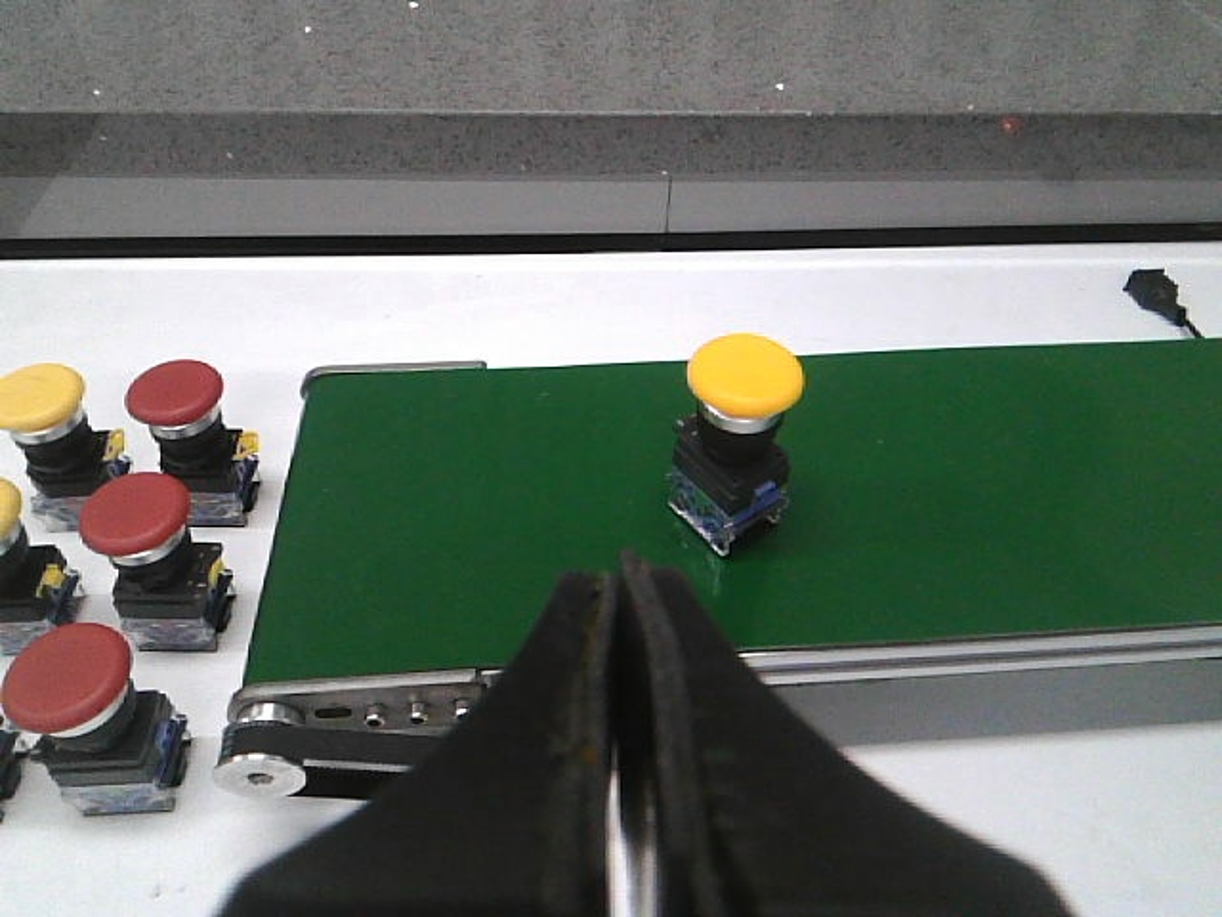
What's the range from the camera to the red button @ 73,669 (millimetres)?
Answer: 301 mm.
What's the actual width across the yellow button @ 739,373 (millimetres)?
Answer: 37 mm.
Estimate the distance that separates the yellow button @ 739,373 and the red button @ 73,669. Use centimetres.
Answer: 23.3 cm.
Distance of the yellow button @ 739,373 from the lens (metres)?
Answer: 0.301 m.
